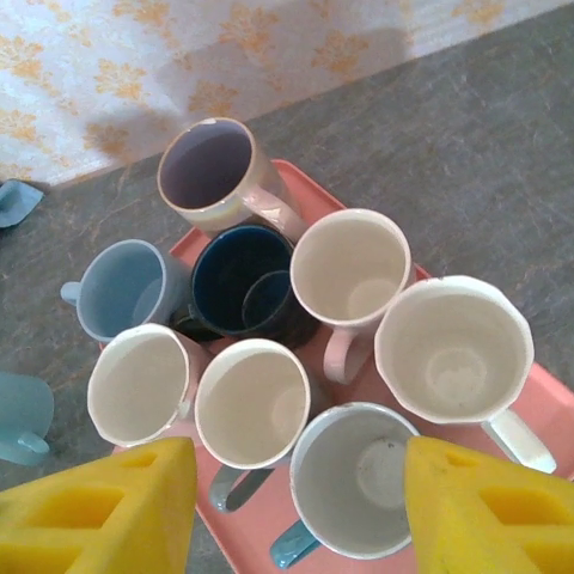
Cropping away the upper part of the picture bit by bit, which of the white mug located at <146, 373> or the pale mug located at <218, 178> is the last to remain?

the white mug

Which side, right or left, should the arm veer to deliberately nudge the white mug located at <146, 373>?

left

